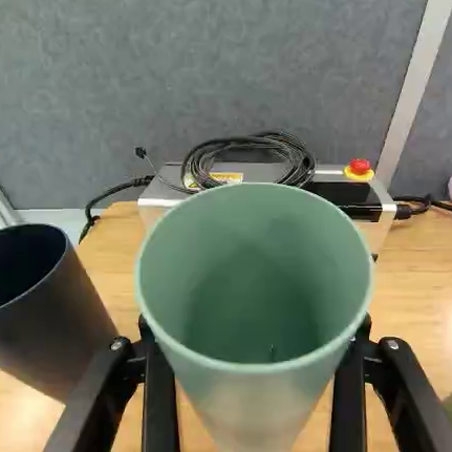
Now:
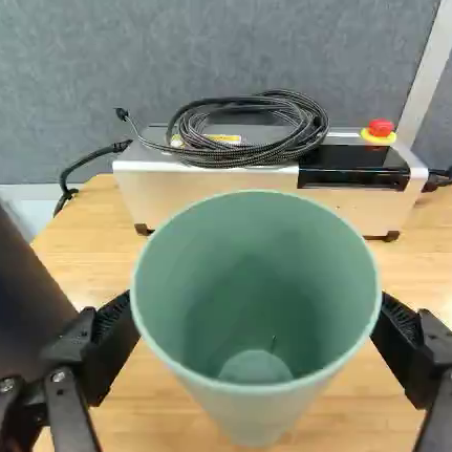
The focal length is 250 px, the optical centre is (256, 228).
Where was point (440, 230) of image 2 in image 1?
[416, 252]
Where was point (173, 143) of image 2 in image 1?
[186, 181]
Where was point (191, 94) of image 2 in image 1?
[201, 136]
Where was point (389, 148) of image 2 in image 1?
[367, 184]
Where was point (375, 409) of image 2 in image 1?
hidden
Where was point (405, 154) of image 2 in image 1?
[379, 190]
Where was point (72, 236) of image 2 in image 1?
[98, 259]
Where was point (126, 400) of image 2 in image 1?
hidden
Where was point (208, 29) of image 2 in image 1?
[215, 84]
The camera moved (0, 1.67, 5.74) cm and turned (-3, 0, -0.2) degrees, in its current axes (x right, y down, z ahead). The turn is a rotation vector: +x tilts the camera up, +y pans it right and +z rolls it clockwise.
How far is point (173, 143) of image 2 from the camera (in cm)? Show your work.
In image 1: (186, 181)
Lens distortion: small
Corrected for the turn = (186, 181) rotated by (3, 0, 0.2) degrees = (185, 167)
Shift in y = 167 − 143 = 24 px
Pixels from centre = 167 − 228 = -61 px
Depth = (focal length × move down − pixels from centre × move ahead) ÷ shift = (250 × 1.67 − (-61) × 5.74) ÷ 24 = (417.5 − (-350.14)) ÷ 24 = 767.64 ÷ 24 = 32.0 cm
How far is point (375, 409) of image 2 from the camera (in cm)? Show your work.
In image 1: hidden, so can't triangulate
Depth by eye ≈ 19.6 cm
